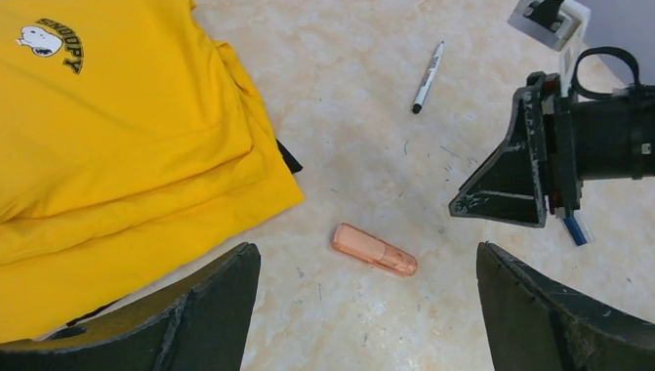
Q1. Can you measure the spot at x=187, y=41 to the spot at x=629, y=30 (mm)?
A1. approximately 674 mm

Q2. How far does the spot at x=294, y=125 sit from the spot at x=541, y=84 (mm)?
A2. approximately 251 mm

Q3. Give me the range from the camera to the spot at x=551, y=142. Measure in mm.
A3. approximately 272 mm

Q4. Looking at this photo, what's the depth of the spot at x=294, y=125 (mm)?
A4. approximately 448 mm

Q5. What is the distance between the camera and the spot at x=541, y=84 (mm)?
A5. approximately 270 mm

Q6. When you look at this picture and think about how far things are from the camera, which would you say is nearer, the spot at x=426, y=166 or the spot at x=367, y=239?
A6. the spot at x=367, y=239

